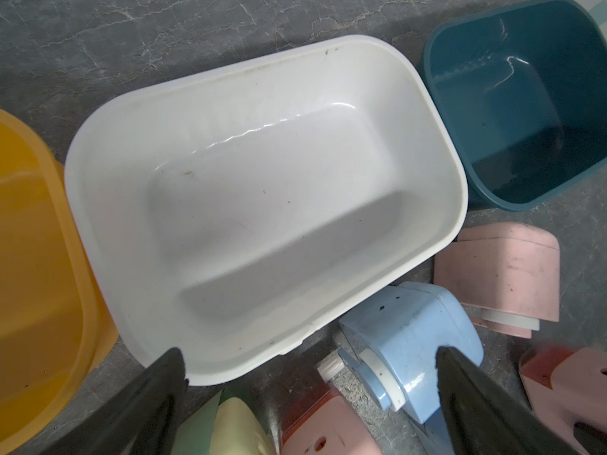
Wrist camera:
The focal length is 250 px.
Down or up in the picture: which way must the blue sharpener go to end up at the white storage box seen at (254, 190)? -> Up.
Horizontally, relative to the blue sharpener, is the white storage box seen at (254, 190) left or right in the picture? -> Left.
